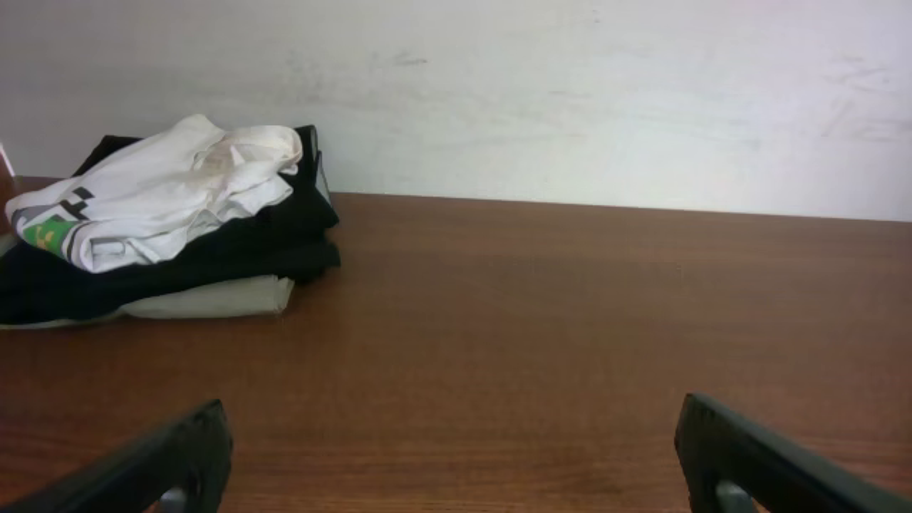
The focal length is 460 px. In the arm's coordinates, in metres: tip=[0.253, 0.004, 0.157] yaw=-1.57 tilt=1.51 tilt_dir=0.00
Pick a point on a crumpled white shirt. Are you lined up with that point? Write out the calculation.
Crumpled white shirt: at (157, 200)
Spot straight below the gripper: below the picture
Error right in the picture ≈ -0.268 m
Error up in the picture ≈ 0.323 m
Picture right, in the arm's axes = (cos(yaw), sin(yaw)) = (cos(-1.57), sin(-1.57)) = (0.001, -1.000)
Picture up, in the arm's axes = (-sin(yaw), cos(yaw)) = (1.000, 0.001)
Move = error right × picture right + error up × picture up = -0.268 × (0.001, -1.000) + 0.323 × (1.000, 0.001) = (0.323, 0.268) m
New position = tip + move = (0.253, 0.004) + (0.323, 0.268) = (0.576, 0.272) m
Length of the move = √(0.323² + 0.268²) = 0.420 m
Lined up (within 0.02 m)? 0.420 ≥ 0.02, so no
